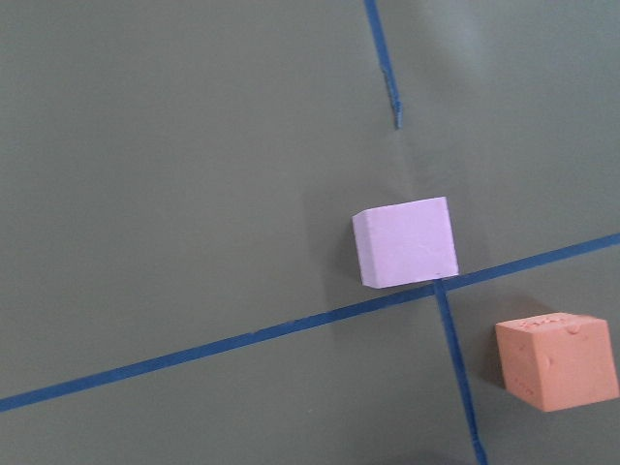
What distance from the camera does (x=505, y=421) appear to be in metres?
0.382

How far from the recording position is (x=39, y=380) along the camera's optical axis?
354 mm

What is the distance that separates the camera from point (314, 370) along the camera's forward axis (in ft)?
1.220

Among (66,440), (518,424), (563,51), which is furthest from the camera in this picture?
(563,51)

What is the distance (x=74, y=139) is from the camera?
0.367 meters

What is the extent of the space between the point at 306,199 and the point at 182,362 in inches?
6.63

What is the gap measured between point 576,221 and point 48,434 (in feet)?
1.565

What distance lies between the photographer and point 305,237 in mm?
379

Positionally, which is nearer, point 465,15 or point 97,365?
point 97,365

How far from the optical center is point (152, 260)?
36.7 centimetres

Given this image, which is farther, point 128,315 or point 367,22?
point 367,22

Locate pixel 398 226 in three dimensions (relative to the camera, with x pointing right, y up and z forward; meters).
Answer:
(0.064, 0.006, 0.324)

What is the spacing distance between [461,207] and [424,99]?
10.1cm

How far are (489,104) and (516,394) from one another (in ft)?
0.813

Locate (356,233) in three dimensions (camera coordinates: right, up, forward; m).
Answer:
(0.038, 0.000, 0.374)

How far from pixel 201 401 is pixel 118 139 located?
0.736 feet

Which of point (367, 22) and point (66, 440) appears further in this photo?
point (367, 22)

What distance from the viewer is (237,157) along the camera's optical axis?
37.8 cm

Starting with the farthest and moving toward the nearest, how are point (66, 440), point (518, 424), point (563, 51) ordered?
point (563, 51), point (518, 424), point (66, 440)

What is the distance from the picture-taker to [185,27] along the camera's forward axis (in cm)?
38.1

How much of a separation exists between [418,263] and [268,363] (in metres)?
0.148

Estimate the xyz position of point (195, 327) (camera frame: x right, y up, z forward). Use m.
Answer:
(-0.094, -0.076, 0.367)

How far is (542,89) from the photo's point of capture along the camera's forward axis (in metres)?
0.404
